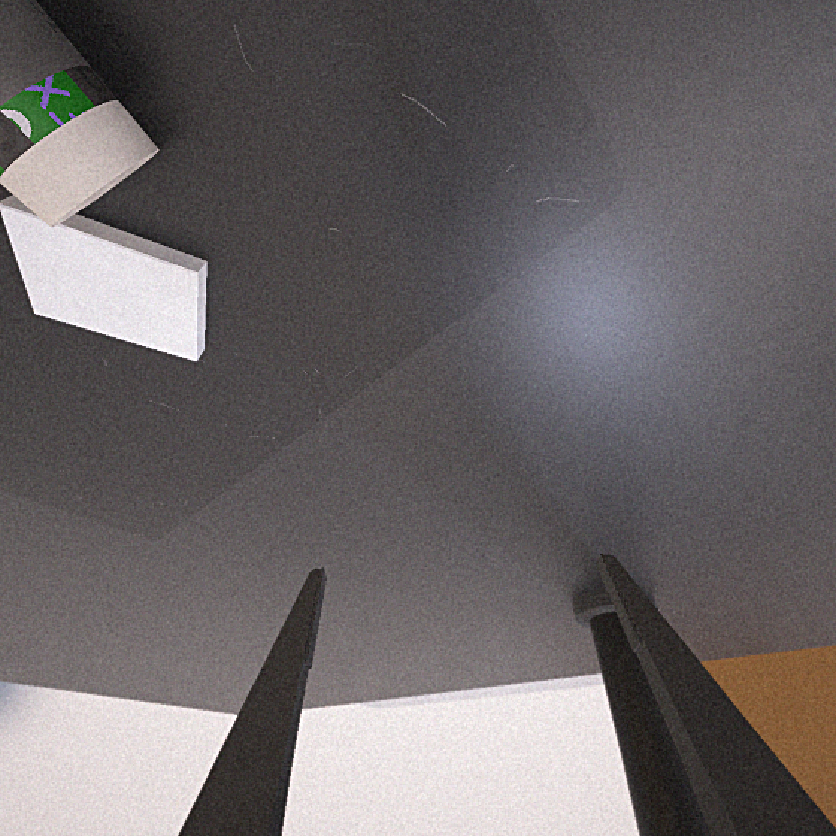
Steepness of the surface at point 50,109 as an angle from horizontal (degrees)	49
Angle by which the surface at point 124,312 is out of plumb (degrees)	90
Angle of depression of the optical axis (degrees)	43
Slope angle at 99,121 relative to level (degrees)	72
